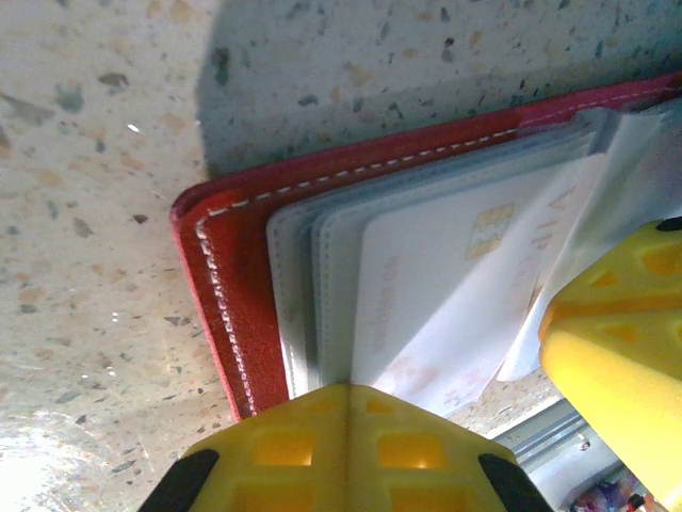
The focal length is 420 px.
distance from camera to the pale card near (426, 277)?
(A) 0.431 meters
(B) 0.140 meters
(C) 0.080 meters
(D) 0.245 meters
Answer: (C) 0.080 meters
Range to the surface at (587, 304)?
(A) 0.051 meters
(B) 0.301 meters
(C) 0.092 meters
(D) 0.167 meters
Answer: (C) 0.092 meters
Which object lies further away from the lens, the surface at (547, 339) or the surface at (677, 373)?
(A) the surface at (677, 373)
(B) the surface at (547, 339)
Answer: (B) the surface at (547, 339)
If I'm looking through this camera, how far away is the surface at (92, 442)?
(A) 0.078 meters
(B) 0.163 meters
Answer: (A) 0.078 meters
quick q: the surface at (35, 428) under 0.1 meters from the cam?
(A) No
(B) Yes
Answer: (B) Yes
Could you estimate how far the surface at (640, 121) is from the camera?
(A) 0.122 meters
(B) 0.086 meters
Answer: (B) 0.086 meters
